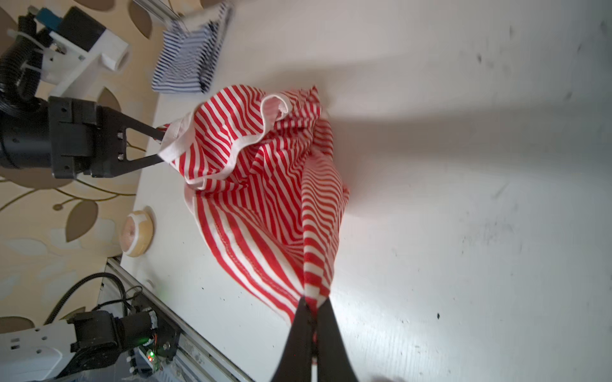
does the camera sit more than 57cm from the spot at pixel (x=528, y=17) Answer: no
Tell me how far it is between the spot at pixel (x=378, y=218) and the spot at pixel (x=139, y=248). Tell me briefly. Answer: The distance is about 58.9cm.
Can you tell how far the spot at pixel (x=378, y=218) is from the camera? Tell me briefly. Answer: Its depth is about 28.7cm.
